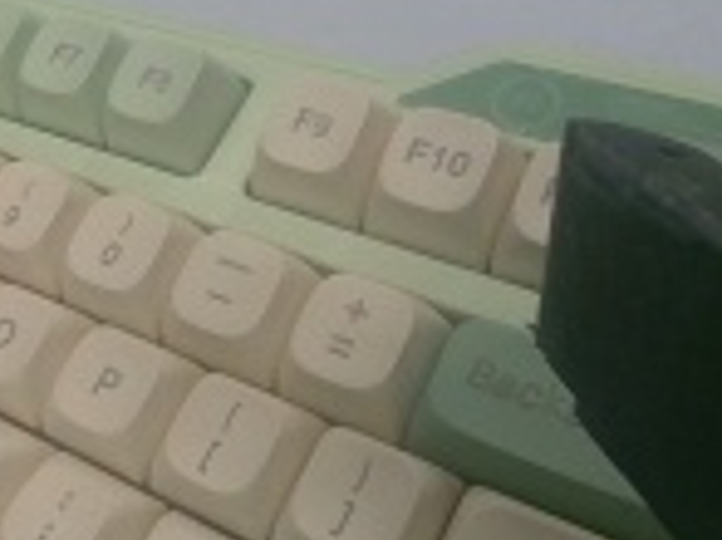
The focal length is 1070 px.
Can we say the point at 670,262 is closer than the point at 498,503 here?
Yes

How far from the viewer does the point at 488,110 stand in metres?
0.160

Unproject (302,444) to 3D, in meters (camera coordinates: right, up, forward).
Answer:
(-0.008, -0.021, 0.135)

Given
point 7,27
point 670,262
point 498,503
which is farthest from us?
point 7,27

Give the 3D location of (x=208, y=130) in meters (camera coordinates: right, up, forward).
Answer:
(-0.024, 0.022, 0.165)

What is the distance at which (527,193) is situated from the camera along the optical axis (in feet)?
0.464

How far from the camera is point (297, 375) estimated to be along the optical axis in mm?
138

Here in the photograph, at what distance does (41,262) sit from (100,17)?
53 mm

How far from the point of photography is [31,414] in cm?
14.5

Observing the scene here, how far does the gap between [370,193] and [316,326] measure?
0.074 ft

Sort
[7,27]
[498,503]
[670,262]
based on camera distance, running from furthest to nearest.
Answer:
[7,27] → [498,503] → [670,262]

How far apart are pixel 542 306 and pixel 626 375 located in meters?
0.014

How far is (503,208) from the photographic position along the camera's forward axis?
0.144 metres

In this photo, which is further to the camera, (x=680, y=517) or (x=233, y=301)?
(x=233, y=301)

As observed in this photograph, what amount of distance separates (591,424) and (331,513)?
40 millimetres

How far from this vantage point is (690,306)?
3.38 inches

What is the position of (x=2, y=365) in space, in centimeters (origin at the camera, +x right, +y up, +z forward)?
(-5.1, -1.4, 14.7)

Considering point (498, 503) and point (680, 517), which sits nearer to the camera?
point (680, 517)

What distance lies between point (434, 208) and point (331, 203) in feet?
0.052

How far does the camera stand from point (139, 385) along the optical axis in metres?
0.141

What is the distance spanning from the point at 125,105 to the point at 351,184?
40 millimetres

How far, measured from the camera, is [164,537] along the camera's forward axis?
0.428 ft

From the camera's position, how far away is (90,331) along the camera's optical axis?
0.147 metres
